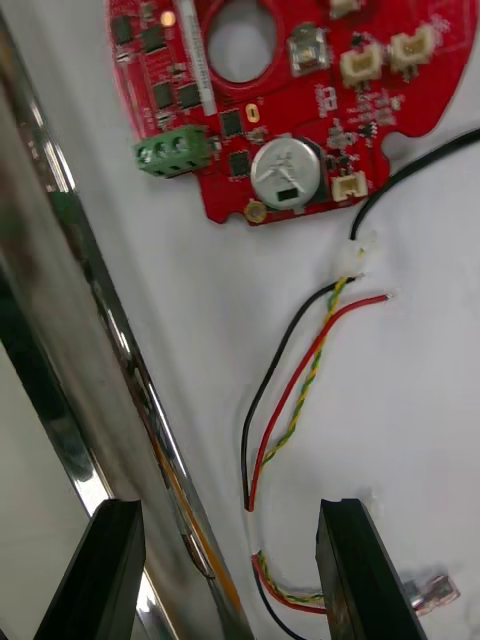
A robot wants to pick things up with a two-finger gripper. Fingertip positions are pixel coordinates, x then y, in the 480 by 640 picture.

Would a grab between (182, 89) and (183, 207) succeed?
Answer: Yes

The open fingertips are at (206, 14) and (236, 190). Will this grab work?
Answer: No

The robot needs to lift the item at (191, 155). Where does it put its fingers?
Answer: [[157, 93], [198, 212]]

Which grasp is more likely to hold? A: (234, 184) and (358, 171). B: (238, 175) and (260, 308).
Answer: A

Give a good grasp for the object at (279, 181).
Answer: [[283, 96], [302, 247]]

